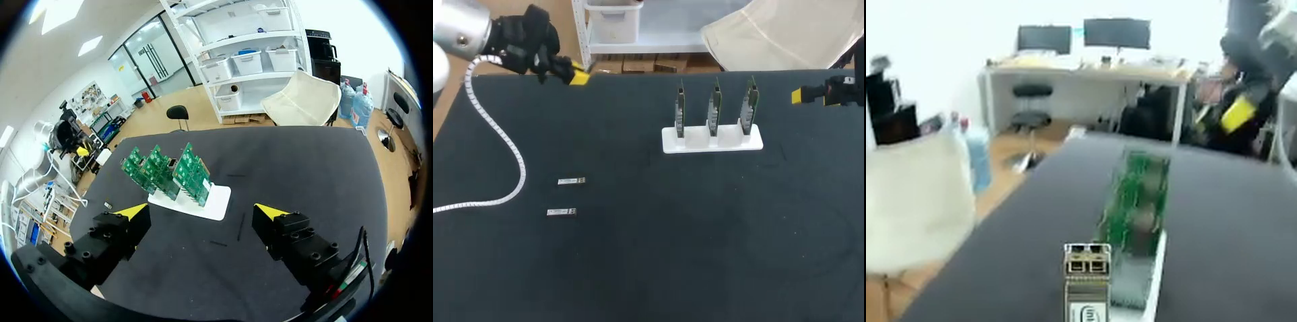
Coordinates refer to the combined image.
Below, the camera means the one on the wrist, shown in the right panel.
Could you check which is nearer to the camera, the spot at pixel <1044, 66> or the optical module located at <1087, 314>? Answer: The optical module located at <1087, 314>.
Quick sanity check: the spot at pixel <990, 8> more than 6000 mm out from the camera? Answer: Nope.
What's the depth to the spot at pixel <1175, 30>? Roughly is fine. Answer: 284 cm.
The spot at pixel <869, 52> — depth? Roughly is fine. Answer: 169 cm.
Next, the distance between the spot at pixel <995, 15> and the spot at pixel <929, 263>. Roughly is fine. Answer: 256 cm.
